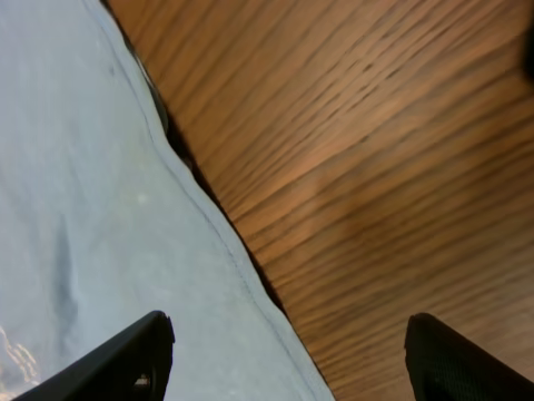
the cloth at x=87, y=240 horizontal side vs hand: Left.
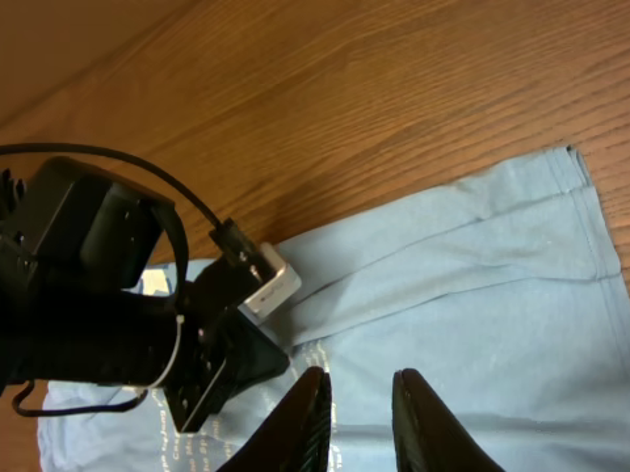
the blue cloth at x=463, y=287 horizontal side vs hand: Right.
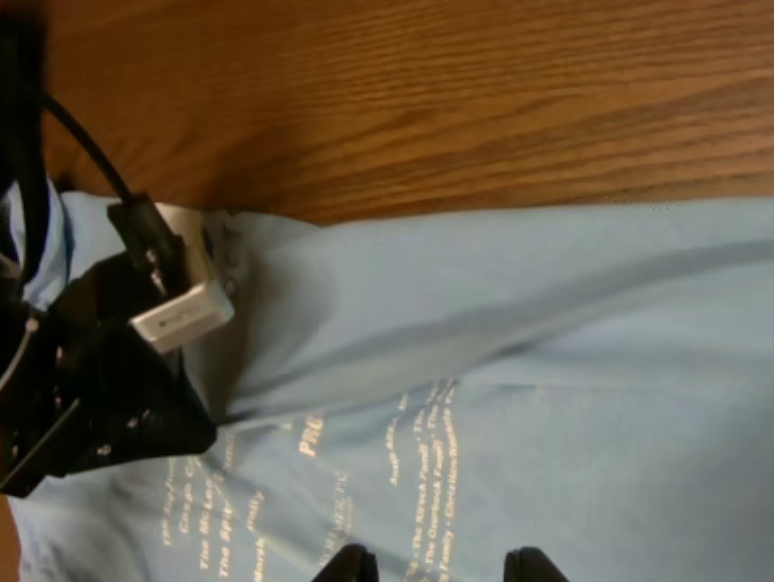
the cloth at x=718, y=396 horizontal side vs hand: Right.
